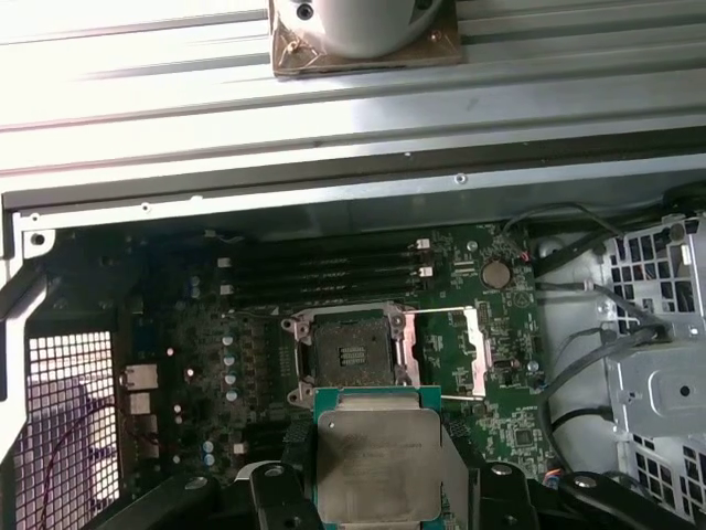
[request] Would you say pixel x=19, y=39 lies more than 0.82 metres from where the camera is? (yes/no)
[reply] no
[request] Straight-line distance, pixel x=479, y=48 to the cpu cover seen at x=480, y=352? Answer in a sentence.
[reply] Pixel x=479, y=48 and the cpu cover seen at x=480, y=352 sit about 0.255 metres from each other.
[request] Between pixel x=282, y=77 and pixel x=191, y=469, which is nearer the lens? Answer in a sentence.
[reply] Comparing pixel x=191, y=469 with pixel x=282, y=77, the nearer to the camera is pixel x=191, y=469.
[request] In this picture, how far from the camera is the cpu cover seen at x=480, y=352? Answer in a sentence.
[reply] From the lens, the cpu cover seen at x=480, y=352 is about 0.329 metres away.
